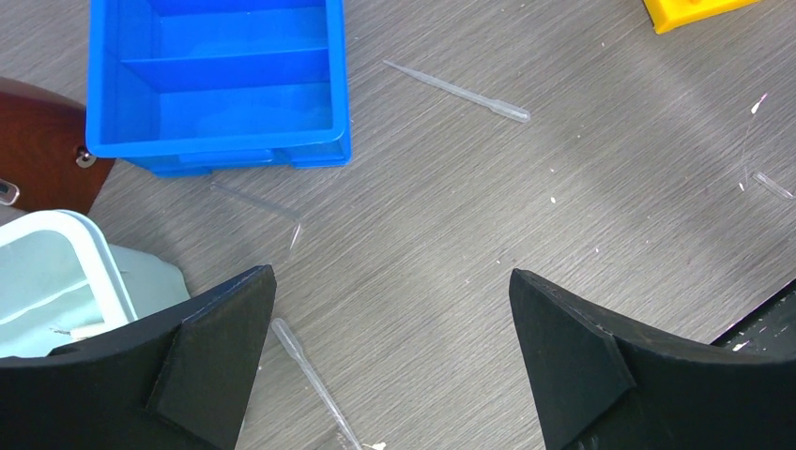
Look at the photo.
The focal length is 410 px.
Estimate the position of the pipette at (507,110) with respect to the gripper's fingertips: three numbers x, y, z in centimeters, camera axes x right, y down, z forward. (11.1, -13.2, 24.8)
